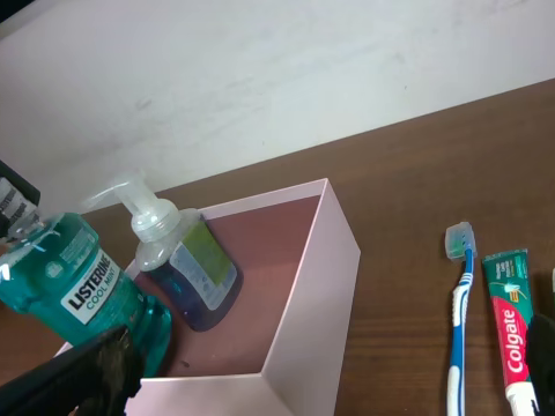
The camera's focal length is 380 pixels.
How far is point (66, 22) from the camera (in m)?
0.621
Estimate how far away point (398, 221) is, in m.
0.403
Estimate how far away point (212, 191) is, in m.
0.689
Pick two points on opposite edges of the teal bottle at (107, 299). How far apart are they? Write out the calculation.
True size ~ 13.5 cm
Opposite edges: (15, 244), (169, 336)
Apparent size = sqrt((169 - 15)**2 + (336 - 244)**2) = 179 px
